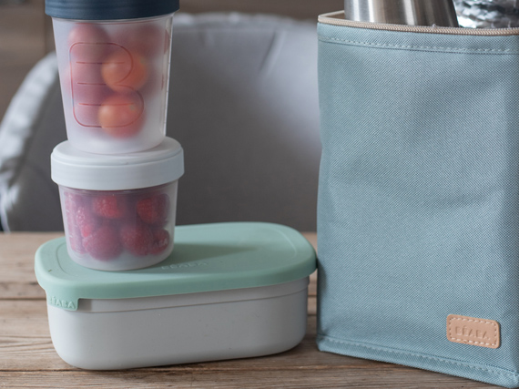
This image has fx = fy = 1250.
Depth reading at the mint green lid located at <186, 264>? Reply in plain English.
The camera is separated from the mint green lid located at <186, 264> by 79.2 centimetres.
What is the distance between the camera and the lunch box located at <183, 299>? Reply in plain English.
From the look of it, the lunch box located at <183, 299> is 77.2 centimetres from the camera.
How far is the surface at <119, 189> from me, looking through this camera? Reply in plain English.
The picture puts the surface at <119, 189> at a depth of 77.0 centimetres.
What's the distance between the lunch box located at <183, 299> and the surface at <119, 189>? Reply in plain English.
In the real scene, the lunch box located at <183, 299> and the surface at <119, 189> are separated by 7.9 centimetres, point to point.
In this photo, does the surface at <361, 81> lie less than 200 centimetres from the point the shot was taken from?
Yep
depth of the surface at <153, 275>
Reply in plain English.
The distance between the lens and the surface at <153, 275> is 77.0 centimetres.
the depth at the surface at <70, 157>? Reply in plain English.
The surface at <70, 157> is at a depth of 77.6 centimetres.
